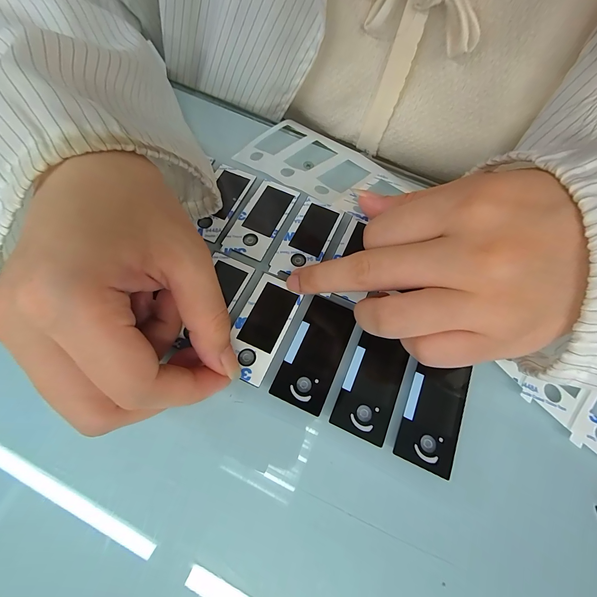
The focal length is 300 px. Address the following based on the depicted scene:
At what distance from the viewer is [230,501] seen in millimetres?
765

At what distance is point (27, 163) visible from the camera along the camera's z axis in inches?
4.35

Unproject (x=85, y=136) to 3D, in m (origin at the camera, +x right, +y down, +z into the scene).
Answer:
(-0.081, -0.062, 0.112)

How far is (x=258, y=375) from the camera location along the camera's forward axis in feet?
0.494

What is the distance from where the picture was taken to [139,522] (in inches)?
27.76

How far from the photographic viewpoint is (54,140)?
11.0 centimetres

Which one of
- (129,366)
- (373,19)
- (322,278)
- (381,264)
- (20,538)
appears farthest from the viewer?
(20,538)

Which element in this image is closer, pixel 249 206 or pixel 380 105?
pixel 249 206

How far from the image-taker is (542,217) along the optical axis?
0.102 metres

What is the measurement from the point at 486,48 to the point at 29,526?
1.380m

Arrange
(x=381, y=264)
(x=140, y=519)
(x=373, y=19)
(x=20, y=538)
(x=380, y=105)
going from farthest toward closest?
(x=20, y=538)
(x=140, y=519)
(x=380, y=105)
(x=373, y=19)
(x=381, y=264)

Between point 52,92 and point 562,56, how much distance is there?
24.4 centimetres

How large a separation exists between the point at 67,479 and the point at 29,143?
863 mm

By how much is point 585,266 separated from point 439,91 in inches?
6.15

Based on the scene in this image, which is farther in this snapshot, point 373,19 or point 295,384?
point 373,19

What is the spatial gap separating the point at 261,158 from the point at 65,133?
0.383ft

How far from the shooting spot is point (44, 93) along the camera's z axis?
0.362 feet

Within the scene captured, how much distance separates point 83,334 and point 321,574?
80.8 centimetres

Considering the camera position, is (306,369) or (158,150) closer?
(158,150)

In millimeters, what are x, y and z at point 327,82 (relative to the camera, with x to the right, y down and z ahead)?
(21, -153, 210)

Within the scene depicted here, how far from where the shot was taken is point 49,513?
897mm

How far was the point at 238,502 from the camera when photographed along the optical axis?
2.516 ft

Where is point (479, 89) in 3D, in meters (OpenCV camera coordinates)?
(0.111, -0.129, 0.182)
